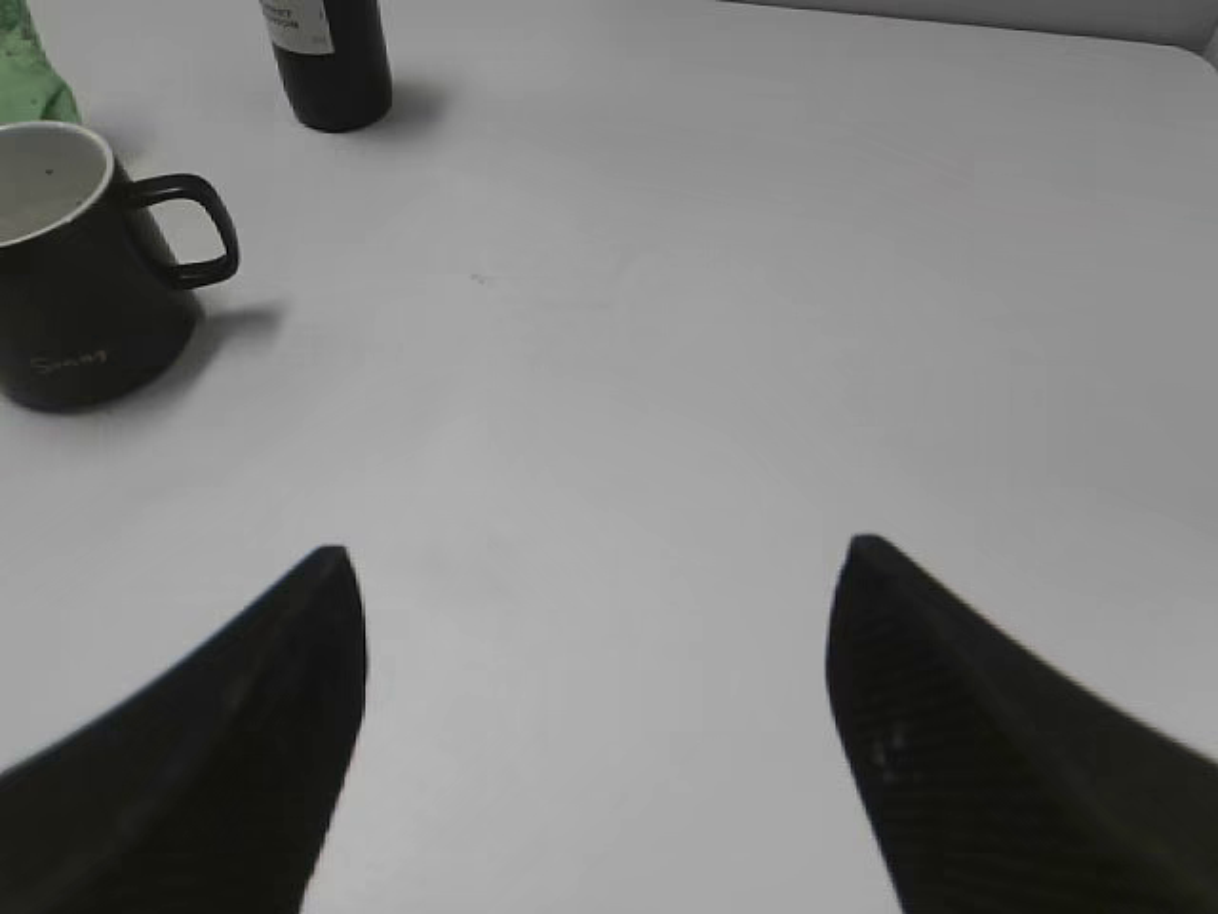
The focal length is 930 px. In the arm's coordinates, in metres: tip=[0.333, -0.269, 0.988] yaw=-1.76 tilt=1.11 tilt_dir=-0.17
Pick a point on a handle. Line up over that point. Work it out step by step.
Handle: at (149, 191)
Spot straight below the gripper: below the image
Offset right in the image ~ -0.181 m
Offset up in the image ~ 0.255 m
Image right, in the arm's axes = (cos(yaw), sin(yaw)) = (cos(-1.76), sin(-1.76)) = (-0.188, -0.982)
Image up, in the arm's axes = (-sin(yaw), cos(yaw)) = (0.982, -0.188)
Move = offset right * image right + offset up * image up = -0.181 * (-0.188, -0.982) + 0.255 * (0.982, -0.188) = (0.284, 0.130) m
Goal = tip + move = (0.333, -0.269) + (0.284, 0.130) = (0.617, -0.139) m
Distance to move = sqrt(0.284**2 + 0.130**2) = 0.312 m
Lined up to begin with (within 0.02 m)? 0.312 >= 0.02, so no
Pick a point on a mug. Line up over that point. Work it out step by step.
Mug: at (99, 309)
Spot straight below the gripper: below the image
Offset right in the image ~ -0.196 m
Offset up in the image ~ 0.211 m
Image right, in the arm's axes = (cos(yaw), sin(yaw)) = (cos(-1.76), sin(-1.76)) = (-0.188, -0.982)
Image up, in the arm's axes = (-sin(yaw), cos(yaw)) = (0.982, -0.188)
Move = offset right * image right + offset up * image up = -0.196 * (-0.188, -0.982) + 0.211 * (0.982, -0.188) = (0.244, 0.153) m
Goal = tip + move = (0.333, -0.269) + (0.244, 0.153) = (0.577, -0.116) m
Distance to move = sqrt(0.244**2 + 0.153**2) = 0.288 m
Lined up to begin with (within 0.02 m)? 0.288 >= 0.02, so no
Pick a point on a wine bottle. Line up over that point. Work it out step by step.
Wine bottle: at (328, 42)
Spot straight below the gripper: below the image
Offset right in the image ~ -0.140 m
Offset up in the image ~ 0.402 m
Image right, in the arm's axes = (cos(yaw), sin(yaw)) = (cos(-1.76), sin(-1.76)) = (-0.188, -0.982)
Image up, in the arm's axes = (-sin(yaw), cos(yaw)) = (0.982, -0.188)
Move = offset right * image right + offset up * image up = -0.140 * (-0.188, -0.982) + 0.402 * (0.982, -0.188) = (0.421, 0.062) m
Goal = tip + move = (0.333, -0.269) + (0.421, 0.062) = (0.754, -0.207) m
Distance to move = sqrt(0.421**2 + 0.062**2) = 0.426 m
Lined up to begin with (within 0.02 m)? 0.426 >= 0.02, so no
